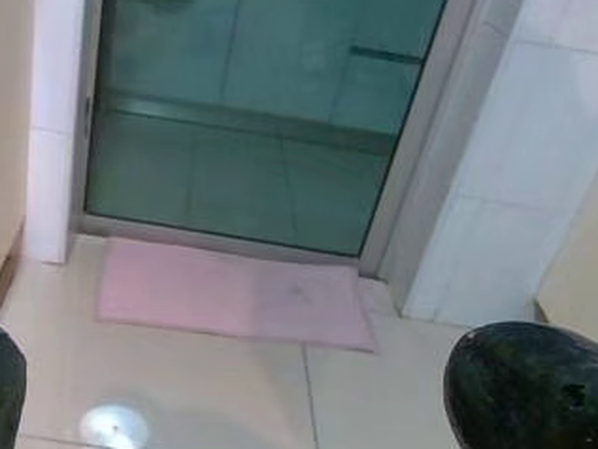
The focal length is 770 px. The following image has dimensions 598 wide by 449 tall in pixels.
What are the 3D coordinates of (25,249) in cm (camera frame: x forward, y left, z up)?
(137.0, 50.7, -4.6)

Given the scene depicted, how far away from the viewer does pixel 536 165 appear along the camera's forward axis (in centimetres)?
137.9

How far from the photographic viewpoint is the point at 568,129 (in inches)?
53.28

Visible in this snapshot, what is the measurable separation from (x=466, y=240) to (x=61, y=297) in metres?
0.732

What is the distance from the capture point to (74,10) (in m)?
1.197

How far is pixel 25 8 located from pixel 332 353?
758 millimetres

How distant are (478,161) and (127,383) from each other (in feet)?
2.274

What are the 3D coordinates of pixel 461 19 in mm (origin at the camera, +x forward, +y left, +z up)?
(1384, -262, 337)

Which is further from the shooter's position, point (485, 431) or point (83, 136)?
point (83, 136)

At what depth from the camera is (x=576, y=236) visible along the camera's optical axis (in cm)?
143.4

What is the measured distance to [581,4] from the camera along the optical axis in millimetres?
1265

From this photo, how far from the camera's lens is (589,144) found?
4.487 ft

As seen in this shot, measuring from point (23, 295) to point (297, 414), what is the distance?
0.522 m

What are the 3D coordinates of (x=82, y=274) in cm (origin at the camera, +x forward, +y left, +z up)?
(140.2, 40.8, -9.4)

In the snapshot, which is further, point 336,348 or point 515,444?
point 336,348

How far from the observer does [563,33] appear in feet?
4.206

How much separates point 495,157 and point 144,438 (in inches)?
29.31

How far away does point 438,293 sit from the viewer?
58.56 inches

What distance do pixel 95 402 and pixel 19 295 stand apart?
11.70 inches

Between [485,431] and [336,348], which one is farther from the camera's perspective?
[336,348]

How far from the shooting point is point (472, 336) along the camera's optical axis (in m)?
0.106
